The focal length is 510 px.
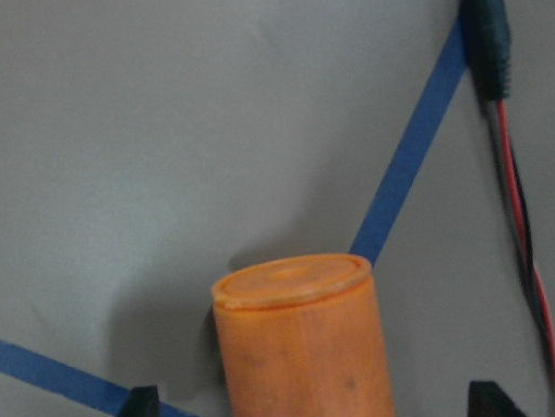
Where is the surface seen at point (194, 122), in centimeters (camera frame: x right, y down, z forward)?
(-2.7, -2.8, 16.3)

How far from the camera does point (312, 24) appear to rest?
165mm

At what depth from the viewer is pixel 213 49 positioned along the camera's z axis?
16.2cm

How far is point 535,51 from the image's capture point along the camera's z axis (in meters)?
0.172

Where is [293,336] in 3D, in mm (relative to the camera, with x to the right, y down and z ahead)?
(4, 32, 124)

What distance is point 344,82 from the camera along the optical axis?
0.167 m

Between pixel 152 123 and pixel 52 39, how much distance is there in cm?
4.0

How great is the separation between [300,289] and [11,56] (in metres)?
0.115

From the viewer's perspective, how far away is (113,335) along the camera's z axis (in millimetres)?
164

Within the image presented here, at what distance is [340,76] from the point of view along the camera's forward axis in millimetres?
167

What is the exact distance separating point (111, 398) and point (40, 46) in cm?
11.5

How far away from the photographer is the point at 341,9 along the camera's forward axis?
16.5cm

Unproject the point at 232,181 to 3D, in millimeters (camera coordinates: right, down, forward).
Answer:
(-15, -9, 165)

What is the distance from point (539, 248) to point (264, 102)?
107 mm

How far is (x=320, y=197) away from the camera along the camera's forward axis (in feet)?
0.551

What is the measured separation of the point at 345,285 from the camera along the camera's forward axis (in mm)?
129

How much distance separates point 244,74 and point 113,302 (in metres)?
0.085

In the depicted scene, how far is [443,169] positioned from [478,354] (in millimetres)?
66
